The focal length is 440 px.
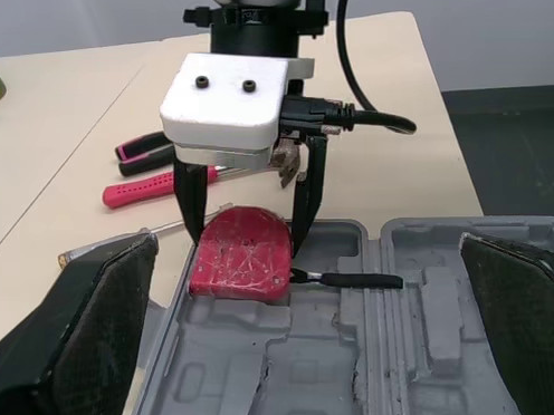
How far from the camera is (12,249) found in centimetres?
36.1

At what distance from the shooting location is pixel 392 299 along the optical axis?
245mm

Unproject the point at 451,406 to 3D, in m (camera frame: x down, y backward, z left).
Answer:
(0.098, -0.214, -0.086)

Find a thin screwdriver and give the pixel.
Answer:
(94, 249)

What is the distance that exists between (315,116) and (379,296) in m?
0.116

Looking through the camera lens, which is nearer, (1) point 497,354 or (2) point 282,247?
(1) point 497,354

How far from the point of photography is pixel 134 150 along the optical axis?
432 mm

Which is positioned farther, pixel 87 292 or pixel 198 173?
pixel 198 173

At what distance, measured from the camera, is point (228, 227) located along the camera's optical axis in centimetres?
29.3

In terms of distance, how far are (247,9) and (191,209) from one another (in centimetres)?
12.4

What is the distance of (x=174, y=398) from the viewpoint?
233 mm

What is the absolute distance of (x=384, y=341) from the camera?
22.8 centimetres

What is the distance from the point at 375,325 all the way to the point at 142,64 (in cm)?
54.1

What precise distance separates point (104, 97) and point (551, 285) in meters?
0.582

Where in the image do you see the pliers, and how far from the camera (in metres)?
(142, 148), 0.434 metres

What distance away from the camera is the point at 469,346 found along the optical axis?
23.5 centimetres

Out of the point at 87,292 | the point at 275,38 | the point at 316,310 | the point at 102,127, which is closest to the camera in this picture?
the point at 87,292

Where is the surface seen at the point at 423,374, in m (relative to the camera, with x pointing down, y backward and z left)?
(0.085, -0.223, -0.075)

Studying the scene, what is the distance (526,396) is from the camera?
0.249 ft
